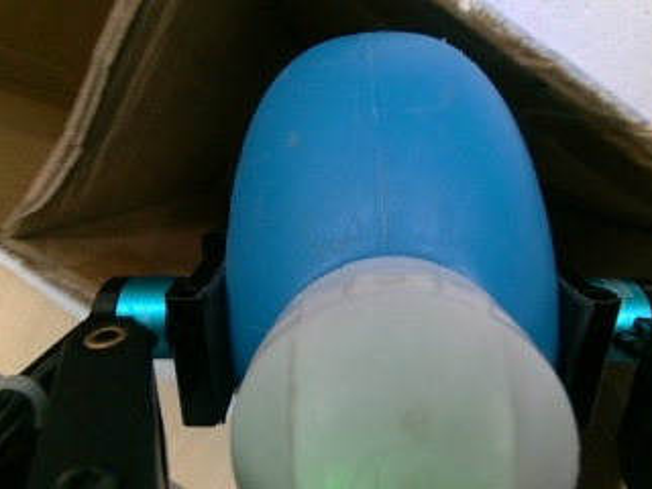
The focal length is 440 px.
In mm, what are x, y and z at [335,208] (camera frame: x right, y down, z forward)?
(2, -6, 75)

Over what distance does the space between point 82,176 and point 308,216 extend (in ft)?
0.225

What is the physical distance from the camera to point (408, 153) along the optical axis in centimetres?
7.6

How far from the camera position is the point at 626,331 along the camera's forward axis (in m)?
0.081

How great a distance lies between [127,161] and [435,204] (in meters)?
0.098

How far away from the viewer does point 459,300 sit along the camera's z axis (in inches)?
2.36

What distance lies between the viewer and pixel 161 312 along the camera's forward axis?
0.082m

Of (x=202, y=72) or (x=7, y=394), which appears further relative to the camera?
(x=202, y=72)

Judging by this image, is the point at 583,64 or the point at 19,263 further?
the point at 583,64

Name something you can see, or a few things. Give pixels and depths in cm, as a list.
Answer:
- bottle [390,204]: 7.3 cm
- white cap [404,398]: 5.4 cm

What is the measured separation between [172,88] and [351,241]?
0.302 ft

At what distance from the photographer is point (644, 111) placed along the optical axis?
0.759 ft

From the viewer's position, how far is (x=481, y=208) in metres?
0.075

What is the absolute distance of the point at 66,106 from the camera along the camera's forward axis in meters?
0.222

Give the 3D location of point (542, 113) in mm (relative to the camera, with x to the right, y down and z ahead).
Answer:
(40, -24, 81)

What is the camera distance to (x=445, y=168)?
7.5cm

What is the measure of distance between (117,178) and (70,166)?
28 mm

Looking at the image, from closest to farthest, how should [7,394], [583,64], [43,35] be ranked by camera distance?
1. [7,394]
2. [43,35]
3. [583,64]
